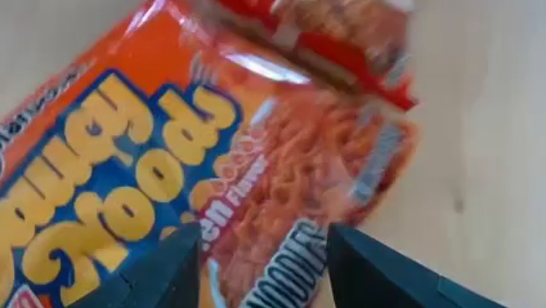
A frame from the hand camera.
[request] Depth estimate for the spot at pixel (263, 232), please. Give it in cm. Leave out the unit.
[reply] 11.8
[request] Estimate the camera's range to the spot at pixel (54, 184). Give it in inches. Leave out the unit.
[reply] 4.3
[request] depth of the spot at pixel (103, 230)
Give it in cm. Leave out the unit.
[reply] 10.8
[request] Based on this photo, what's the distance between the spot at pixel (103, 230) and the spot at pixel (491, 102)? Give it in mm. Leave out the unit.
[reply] 168
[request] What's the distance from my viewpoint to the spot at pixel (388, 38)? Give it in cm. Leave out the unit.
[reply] 15.6
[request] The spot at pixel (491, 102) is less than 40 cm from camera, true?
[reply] yes
